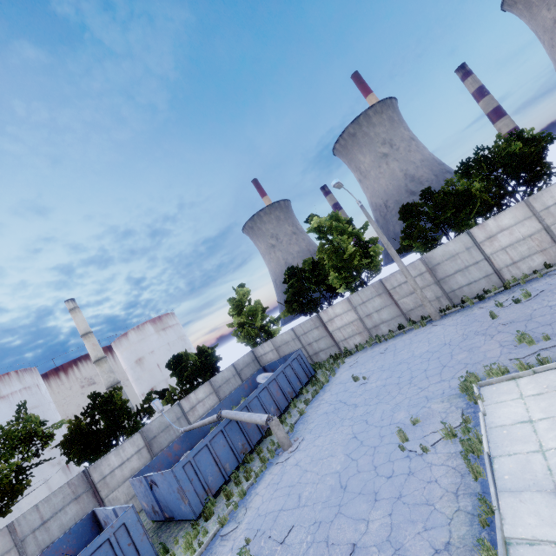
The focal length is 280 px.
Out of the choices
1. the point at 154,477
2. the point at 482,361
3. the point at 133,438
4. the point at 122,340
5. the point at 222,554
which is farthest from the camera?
the point at 122,340

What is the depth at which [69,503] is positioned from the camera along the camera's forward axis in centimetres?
1382

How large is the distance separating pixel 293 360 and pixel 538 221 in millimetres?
16282

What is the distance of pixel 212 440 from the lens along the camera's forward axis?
13.0m

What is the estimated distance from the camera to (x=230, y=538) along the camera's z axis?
358 inches

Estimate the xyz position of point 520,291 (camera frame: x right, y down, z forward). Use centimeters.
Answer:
(1227, 68, 1405)

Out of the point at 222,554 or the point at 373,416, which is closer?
the point at 222,554

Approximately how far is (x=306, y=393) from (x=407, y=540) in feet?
40.9

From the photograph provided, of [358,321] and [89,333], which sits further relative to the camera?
[89,333]

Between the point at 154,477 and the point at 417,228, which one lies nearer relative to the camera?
the point at 154,477

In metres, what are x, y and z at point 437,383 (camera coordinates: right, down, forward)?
(6.09, 4.03, 10.62)

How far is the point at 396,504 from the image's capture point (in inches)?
266

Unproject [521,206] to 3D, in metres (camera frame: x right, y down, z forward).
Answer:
(13.08, -3.85, 14.92)

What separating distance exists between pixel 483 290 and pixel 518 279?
1762 mm

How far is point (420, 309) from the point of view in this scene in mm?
18578

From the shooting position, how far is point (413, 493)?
6766 mm

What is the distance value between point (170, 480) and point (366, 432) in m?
8.20

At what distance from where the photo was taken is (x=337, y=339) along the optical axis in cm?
2225

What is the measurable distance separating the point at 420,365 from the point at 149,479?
13.3 metres

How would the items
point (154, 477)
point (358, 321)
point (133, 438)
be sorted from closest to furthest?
point (154, 477), point (133, 438), point (358, 321)

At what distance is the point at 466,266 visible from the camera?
1678cm

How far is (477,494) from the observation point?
231 inches

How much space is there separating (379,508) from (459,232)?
19.8 metres
